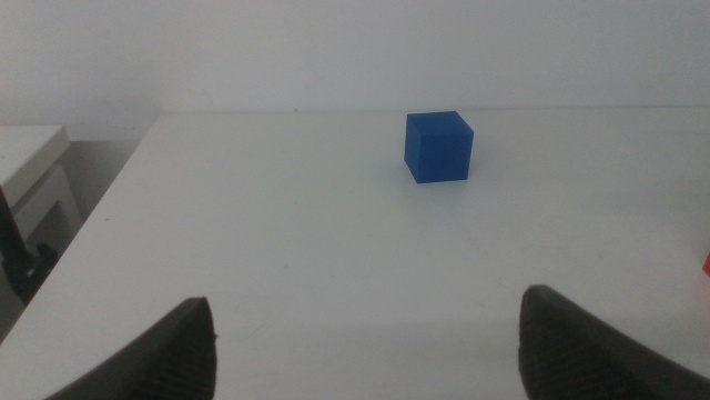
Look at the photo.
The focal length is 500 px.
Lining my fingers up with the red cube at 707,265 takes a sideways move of 25.6 centimetres right.
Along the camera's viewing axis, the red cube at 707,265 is 37.2 centimetres out.
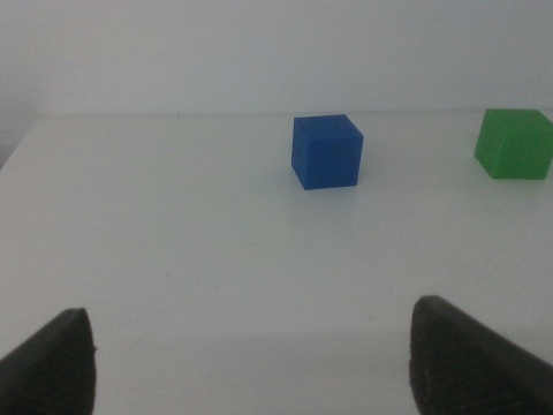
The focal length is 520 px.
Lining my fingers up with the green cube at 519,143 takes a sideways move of 25.0 centimetres right.
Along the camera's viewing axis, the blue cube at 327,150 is 46.2 centimetres out.
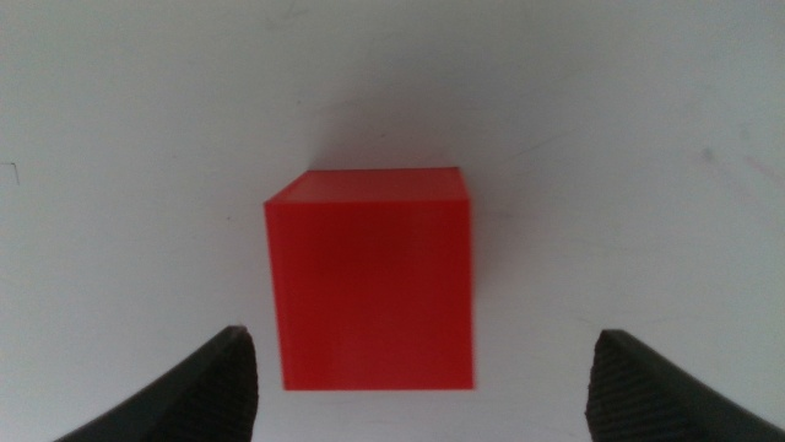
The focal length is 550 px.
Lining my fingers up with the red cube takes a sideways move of 1.2 centimetres left.
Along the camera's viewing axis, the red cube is 13.8 centimetres out.
